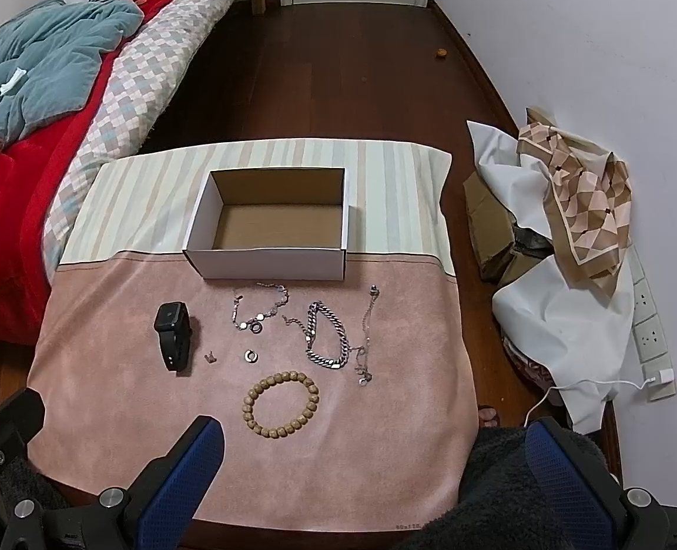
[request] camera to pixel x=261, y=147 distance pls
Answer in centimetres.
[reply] 54.7
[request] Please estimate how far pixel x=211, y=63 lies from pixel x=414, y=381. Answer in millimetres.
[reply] 1782
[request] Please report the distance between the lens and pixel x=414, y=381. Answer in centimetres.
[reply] 37.7
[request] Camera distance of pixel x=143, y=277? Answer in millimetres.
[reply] 440
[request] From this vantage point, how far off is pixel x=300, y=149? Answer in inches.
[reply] 21.4
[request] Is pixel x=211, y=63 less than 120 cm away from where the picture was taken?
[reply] No.
